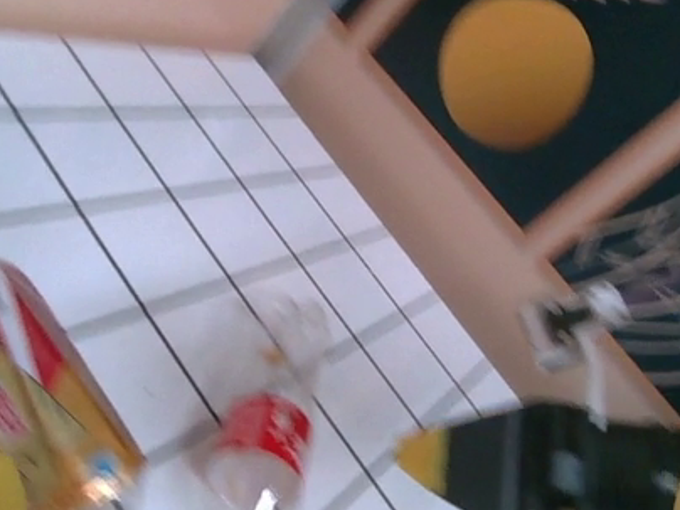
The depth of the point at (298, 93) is 36.3 in.
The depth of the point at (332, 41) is 34.7 in.
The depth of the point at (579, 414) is 13.1 in.
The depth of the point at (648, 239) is 28.9 in.
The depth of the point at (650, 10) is 27.1 in.
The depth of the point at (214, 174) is 26.1 in.
